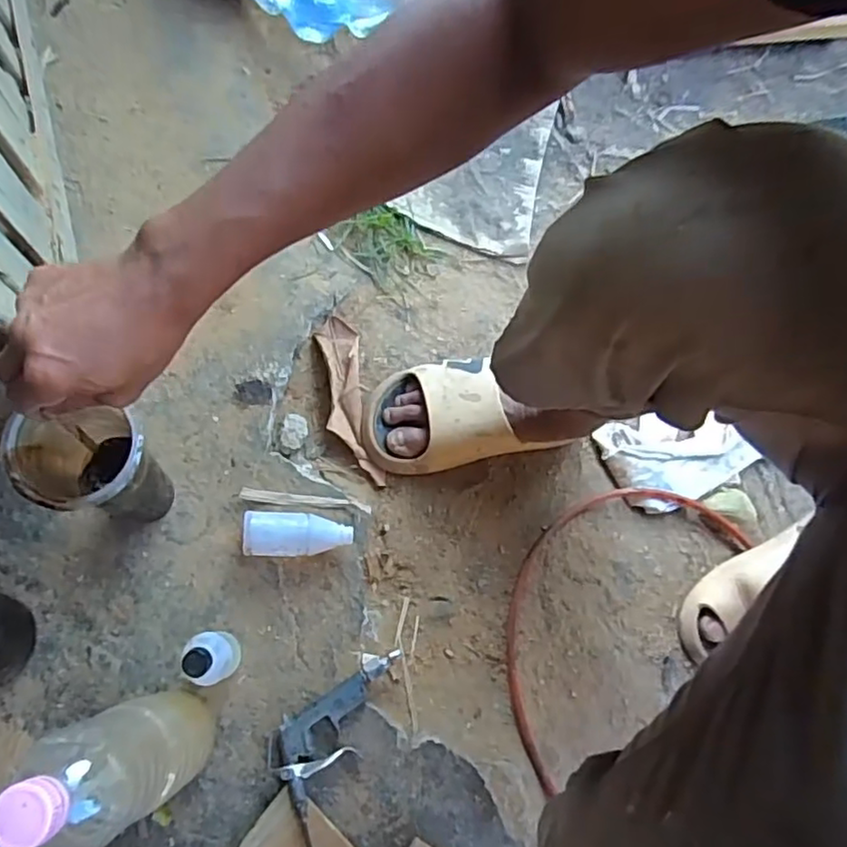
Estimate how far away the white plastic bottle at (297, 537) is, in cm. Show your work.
Edges: (241, 534), (353, 534)
Real size ~ 10.6 cm
Size in the image = 353 - 241 = 112 px
Focal length ~ 640 px
Depth = focal length * real size / size in the image = 640 * 10.6 / 112 = 60.6 cm
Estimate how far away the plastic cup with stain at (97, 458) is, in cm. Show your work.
Edges: (0, 457), (171, 481)
Real size ~ 14.8 cm
Size in the image = sqrt((171 - 0)**2 + (481 - 457)**2) = 173 px
Depth = focal length * real size / size in the image = 640 * 14.8 / 173 = 54.8 cm
